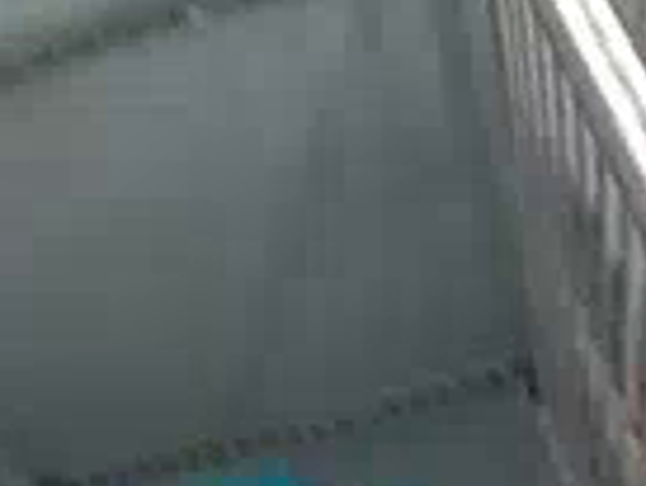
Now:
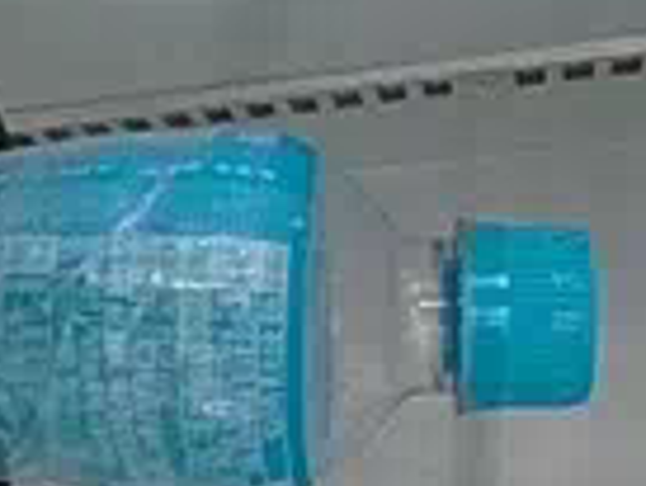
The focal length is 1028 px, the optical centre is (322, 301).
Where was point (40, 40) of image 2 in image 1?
[118, 427]
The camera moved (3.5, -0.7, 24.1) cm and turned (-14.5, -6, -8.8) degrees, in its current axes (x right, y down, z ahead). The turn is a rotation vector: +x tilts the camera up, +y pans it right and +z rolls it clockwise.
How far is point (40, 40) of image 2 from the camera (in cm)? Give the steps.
Match in image 1: (118, 427)
Lens distortion: small
Corrected for the turn = (118, 427) rotated by (14.5, 6, 8.8) degrees = (231, 142)
Disparity in x = 231 − 40 = 191 px
Pixels from centre = 231 − 322 = -91 px
Depth = (focal length × move right − pixels from centre × move ahead) ÷ disparity = (1028 × 3.5 − (-91) × 24.1) ÷ 191 = (3598 − (-2193.1)) ÷ 191 = 5791.1 ÷ 191 = 30.3 cm
